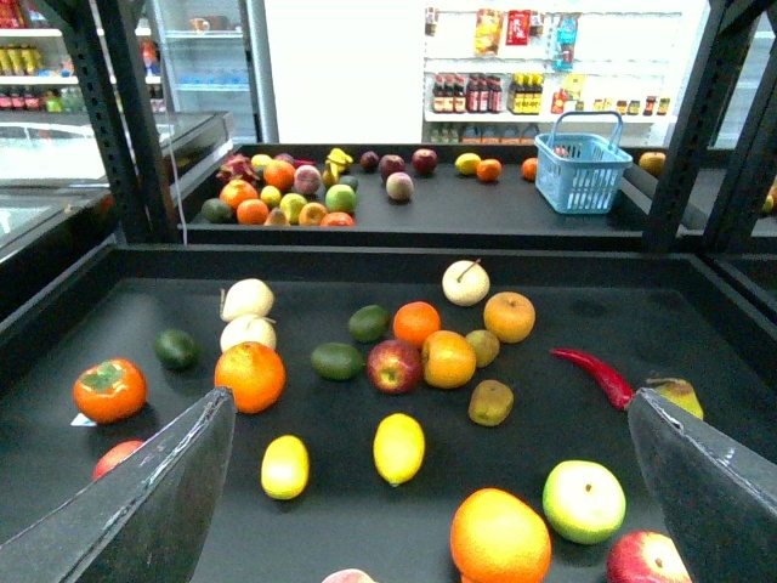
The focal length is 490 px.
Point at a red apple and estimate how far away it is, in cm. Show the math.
Location: (395, 367)
Endpoints: (367, 366), (421, 366)
Size in pixels = 421 − 367 = 54 px
True size ≈ 7.9 cm
Distance from the camera = focal length × true size / size in pixels = 490 × 7.9 / 54 = 71.7 cm
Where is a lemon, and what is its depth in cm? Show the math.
Location: (401, 443)
Endpoints: (398, 413), (398, 484)
Size in pixels = 484 − 413 = 71 px
True size ≈ 8.4 cm
Distance from the camera = focal length × true size / size in pixels = 490 × 8.4 / 71 = 58.0 cm
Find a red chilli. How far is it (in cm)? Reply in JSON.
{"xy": [608, 377], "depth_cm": 71.4}
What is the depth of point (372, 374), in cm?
69.6
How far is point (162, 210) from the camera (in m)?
1.00
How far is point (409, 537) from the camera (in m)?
0.52
